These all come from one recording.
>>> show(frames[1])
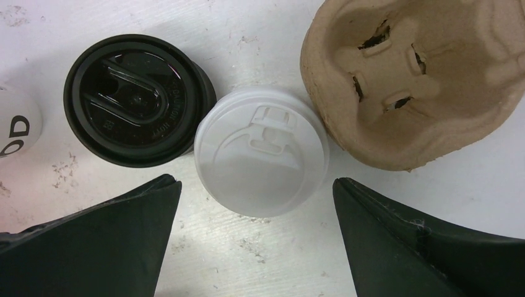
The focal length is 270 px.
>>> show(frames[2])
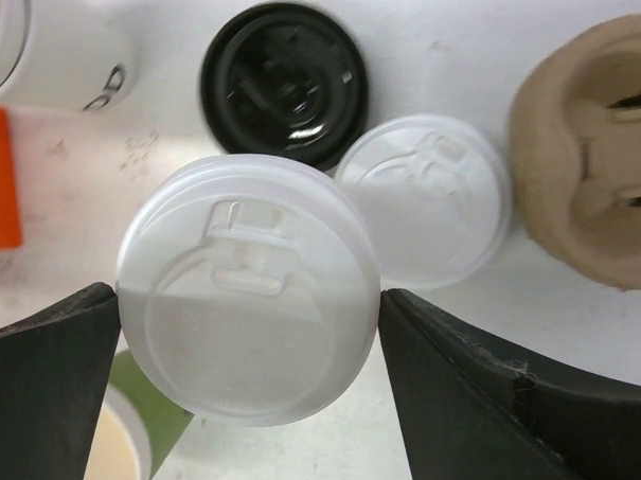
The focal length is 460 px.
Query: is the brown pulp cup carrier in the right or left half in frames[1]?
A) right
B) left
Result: A) right
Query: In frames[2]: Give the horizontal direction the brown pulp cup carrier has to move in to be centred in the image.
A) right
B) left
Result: B) left
